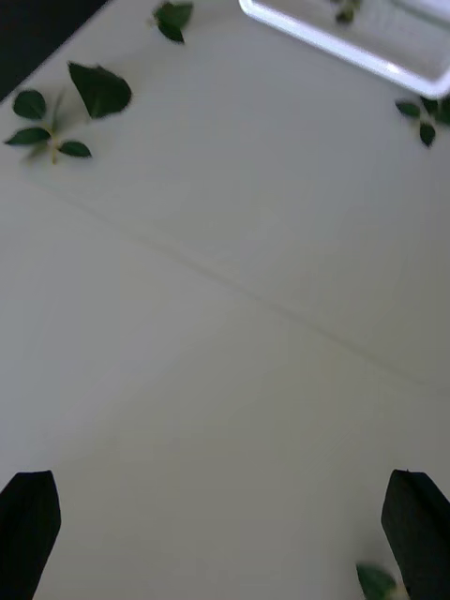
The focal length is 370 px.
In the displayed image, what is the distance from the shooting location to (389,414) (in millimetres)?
409

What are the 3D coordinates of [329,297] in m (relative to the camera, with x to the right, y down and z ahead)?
(0.130, -0.003, 0.451)

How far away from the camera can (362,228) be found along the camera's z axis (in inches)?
19.41

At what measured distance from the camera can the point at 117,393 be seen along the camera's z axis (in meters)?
0.385

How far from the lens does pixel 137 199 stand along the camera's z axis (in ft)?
1.546

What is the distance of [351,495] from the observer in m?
0.375

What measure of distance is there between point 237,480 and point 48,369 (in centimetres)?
22.7

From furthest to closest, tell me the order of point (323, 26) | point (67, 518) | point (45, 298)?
point (323, 26) → point (45, 298) → point (67, 518)

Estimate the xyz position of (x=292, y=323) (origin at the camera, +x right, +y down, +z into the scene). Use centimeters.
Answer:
(8.2, 2.8, 43.4)

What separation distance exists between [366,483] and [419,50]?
2.295ft

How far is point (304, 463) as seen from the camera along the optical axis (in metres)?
0.381

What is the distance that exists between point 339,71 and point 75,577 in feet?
2.479

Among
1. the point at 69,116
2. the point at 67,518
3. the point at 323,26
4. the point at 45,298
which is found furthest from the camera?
the point at 323,26

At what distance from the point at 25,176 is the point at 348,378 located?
46.8 cm

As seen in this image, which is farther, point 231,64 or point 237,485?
point 231,64

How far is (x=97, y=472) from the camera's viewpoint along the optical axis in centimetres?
35.7

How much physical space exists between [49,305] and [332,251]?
1.144 ft

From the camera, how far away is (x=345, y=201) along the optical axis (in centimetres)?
50.6

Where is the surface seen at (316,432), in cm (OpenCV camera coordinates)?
(10.0, 14.2, 39.4)

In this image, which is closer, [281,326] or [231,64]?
[281,326]

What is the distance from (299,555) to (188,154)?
489 millimetres

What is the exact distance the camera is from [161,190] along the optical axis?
1.574 feet

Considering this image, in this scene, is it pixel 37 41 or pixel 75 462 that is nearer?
pixel 75 462
